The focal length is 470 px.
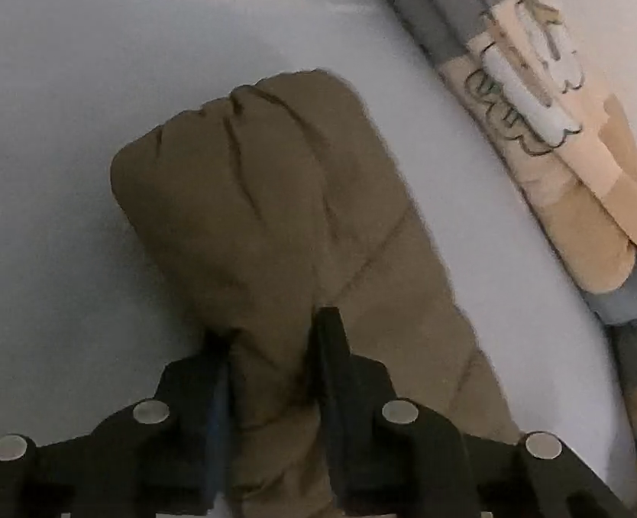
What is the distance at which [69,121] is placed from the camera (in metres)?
0.133

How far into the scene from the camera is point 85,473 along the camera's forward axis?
0.063 m

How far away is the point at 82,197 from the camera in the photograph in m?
0.129

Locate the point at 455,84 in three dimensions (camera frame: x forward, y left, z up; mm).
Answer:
(385, -124, 151)

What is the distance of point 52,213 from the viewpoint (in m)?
0.120

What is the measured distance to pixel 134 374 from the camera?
0.122 metres

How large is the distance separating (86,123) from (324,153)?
8.0cm

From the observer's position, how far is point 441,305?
165 mm

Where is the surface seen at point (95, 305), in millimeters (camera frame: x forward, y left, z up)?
(121, 62, -14)

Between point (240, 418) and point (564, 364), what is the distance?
33.1 centimetres

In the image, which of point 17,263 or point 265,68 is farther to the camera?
point 265,68

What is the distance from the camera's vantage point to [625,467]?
16.28 inches

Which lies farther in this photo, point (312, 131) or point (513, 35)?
point (513, 35)

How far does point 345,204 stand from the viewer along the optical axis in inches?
5.55

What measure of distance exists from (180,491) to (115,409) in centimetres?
5.7

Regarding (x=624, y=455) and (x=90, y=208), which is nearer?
(x=90, y=208)

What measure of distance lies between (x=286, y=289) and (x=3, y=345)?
0.074 m
